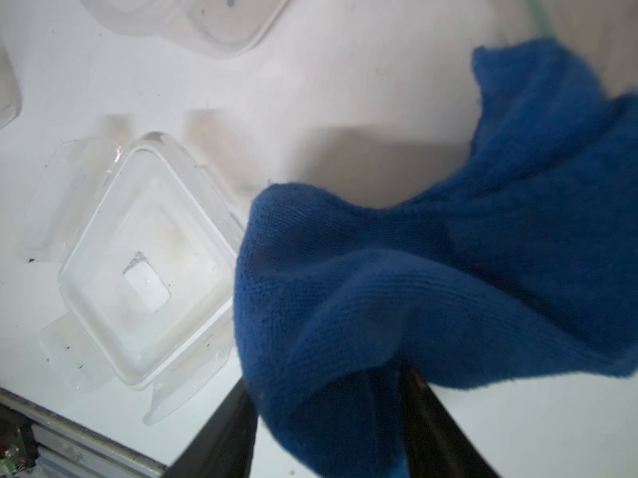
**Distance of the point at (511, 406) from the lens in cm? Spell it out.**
thirteen centimetres

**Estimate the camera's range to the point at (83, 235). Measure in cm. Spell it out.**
twenty centimetres

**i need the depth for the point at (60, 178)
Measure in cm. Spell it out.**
twenty centimetres

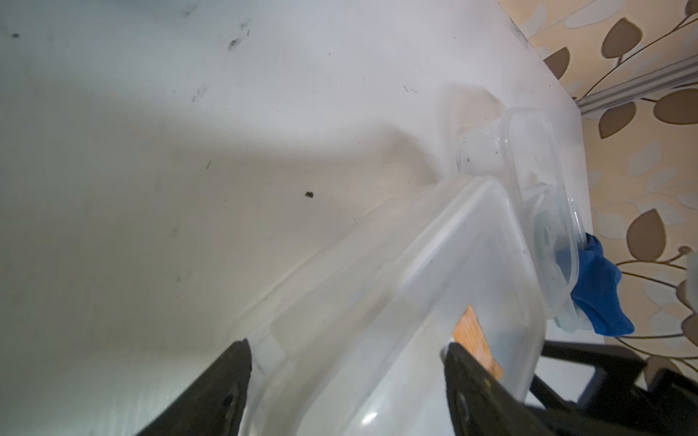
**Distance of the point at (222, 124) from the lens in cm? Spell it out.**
thirteen centimetres

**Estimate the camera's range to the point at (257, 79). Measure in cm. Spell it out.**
fifteen centimetres

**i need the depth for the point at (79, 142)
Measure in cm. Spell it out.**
ten centimetres

